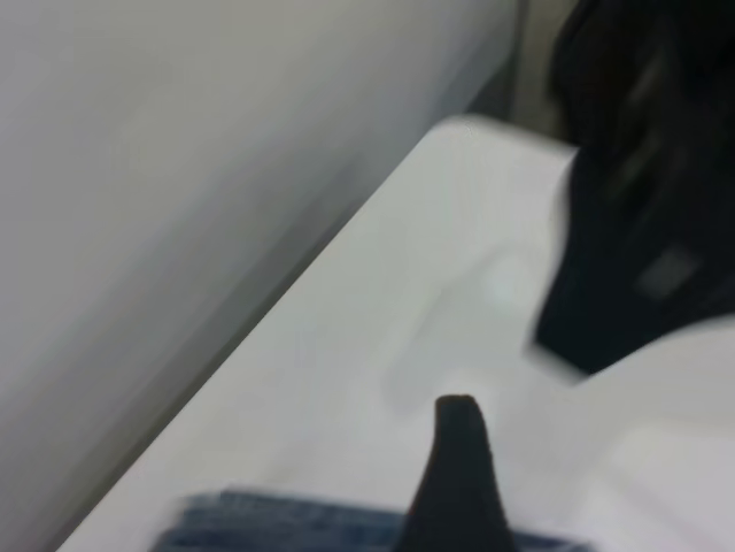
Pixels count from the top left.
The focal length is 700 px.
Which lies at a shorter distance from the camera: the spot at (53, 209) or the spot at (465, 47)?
The spot at (53, 209)

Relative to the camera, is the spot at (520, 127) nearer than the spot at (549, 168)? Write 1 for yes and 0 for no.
0

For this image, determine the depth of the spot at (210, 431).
37.9 cm

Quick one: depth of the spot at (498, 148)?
53.2 cm

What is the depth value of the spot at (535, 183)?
50.1 cm

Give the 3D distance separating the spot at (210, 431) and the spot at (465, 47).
54.6 cm

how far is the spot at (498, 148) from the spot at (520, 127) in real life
48.6 cm

